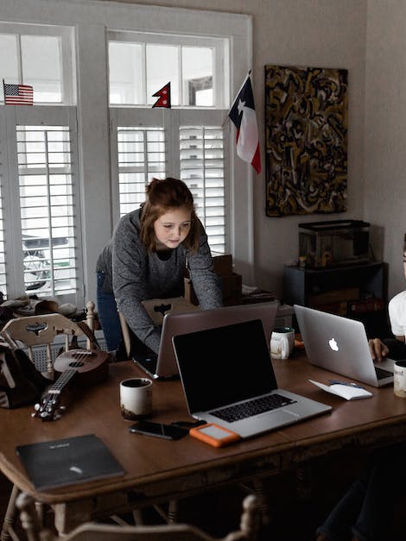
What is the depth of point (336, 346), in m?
2.68
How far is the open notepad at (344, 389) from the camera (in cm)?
251.8
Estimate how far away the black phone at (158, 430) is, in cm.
220.1
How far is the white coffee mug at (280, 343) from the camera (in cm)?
295.5
